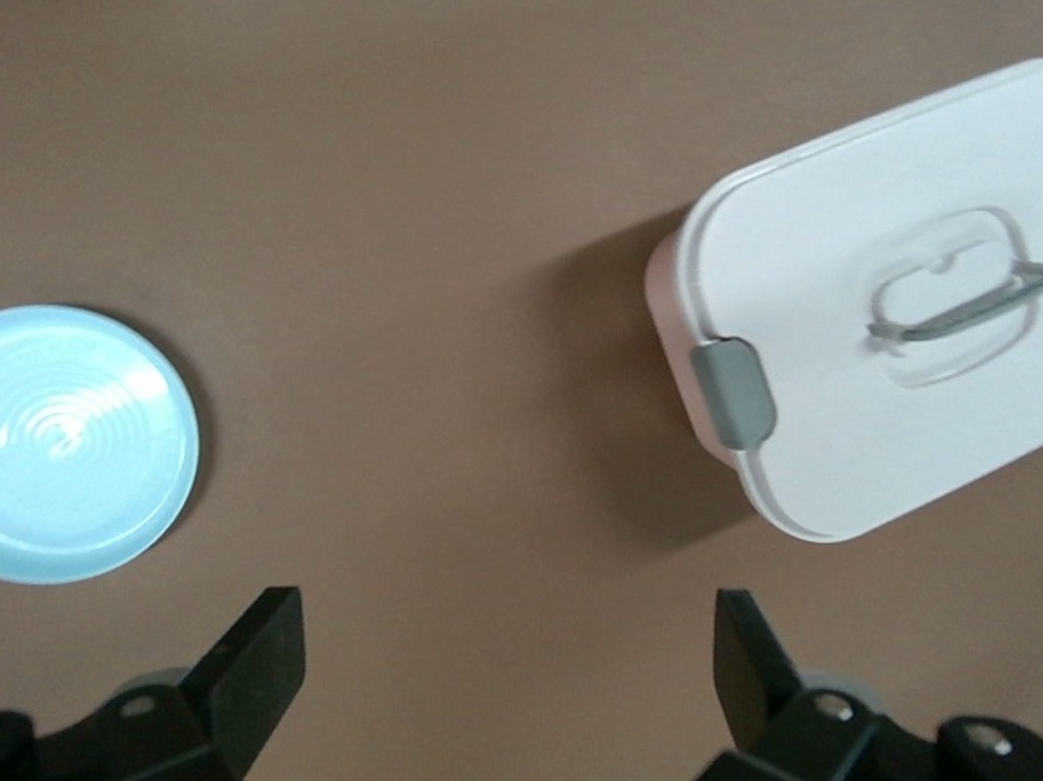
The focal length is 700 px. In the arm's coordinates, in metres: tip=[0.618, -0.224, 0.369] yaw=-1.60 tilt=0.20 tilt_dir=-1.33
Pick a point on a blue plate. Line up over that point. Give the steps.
Blue plate: pixel (83, 426)
Where the gripper would land: (443, 431)
Gap right in the picture ≈ -0.245 m
Gap up in the picture ≈ 0.014 m
Picture right, in the arm's axes = (cos(yaw), sin(yaw)) = (cos(-1.60), sin(-1.60)) = (-0.029, -1.000)
Picture up, in the arm's axes = (-sin(yaw), cos(yaw)) = (1.000, -0.029)
Move = gap right × picture right + gap up × picture up = -0.245 × (-0.029, -1.000) + 0.014 × (1.000, -0.029) = (0.021, 0.245) m
New position = tip + move = (0.618, -0.224) + (0.021, 0.245) = (0.639, 0.021) m
Distance to move = √(0.021² + 0.245²) = 0.246 m
Lined up to begin with (within 0.02 m)? 0.246 ≥ 0.02, so no
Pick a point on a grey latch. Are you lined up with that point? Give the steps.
Grey latch: pixel (733, 381)
Where the gripper would land: (443, 431)
Gap right in the picture ≈ 0.160 m
Gap up in the picture ≈ 0.042 m
Picture right, in the arm's axes = (cos(yaw), sin(yaw)) = (cos(-1.60), sin(-1.60)) = (-0.029, -1.000)
Picture up, in the arm's axes = (-sin(yaw), cos(yaw)) = (1.000, -0.029)
Move = gap right × picture right + gap up × picture up = 0.160 × (-0.029, -1.000) + 0.042 × (1.000, -0.029) = (0.037, -0.161) m
New position = tip + move = (0.618, -0.224) + (0.037, -0.161) = (0.655, -0.385) m
Distance to move = √(0.037² + (-0.161)²) = 0.165 m
Lined up (within 0.02 m)? 0.165 ≥ 0.02, so no
